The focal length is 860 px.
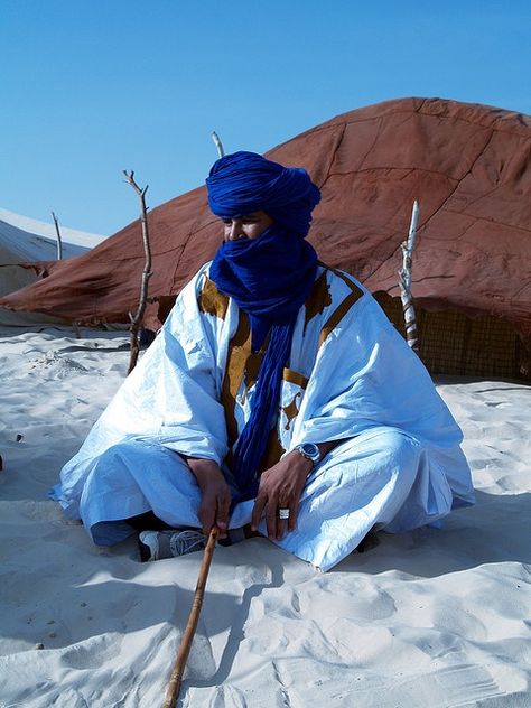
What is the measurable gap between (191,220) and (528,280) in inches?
114

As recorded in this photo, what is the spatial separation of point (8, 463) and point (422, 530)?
158 cm

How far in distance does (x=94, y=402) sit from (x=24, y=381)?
0.84 m

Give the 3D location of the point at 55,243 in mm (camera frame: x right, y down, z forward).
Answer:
(-3506, -1842, 14414)

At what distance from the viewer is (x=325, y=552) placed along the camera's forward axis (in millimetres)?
2273

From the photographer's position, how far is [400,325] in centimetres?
669

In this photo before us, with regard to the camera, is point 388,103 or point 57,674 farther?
point 388,103

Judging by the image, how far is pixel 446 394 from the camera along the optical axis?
212 inches

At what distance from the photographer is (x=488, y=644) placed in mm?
1806

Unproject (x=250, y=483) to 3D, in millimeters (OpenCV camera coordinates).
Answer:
(-44, 379, 2531)

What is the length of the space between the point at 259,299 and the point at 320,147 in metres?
4.99

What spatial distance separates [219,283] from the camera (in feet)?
8.54

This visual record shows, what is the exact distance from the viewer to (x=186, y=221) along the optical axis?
7398 mm

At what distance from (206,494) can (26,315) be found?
7.38 m

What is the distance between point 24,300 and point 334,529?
18.1 ft

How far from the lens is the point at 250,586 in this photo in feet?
7.07

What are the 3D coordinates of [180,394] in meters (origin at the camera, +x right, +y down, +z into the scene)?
(-0.25, 0.12, 2.53)

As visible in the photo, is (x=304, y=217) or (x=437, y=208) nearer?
(x=304, y=217)

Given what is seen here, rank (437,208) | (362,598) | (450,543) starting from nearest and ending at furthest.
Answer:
1. (362,598)
2. (450,543)
3. (437,208)

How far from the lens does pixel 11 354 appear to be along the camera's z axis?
21.5 feet

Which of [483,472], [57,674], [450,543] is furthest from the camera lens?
[483,472]

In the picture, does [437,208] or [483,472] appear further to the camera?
[437,208]

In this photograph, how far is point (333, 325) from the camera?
2.55 metres
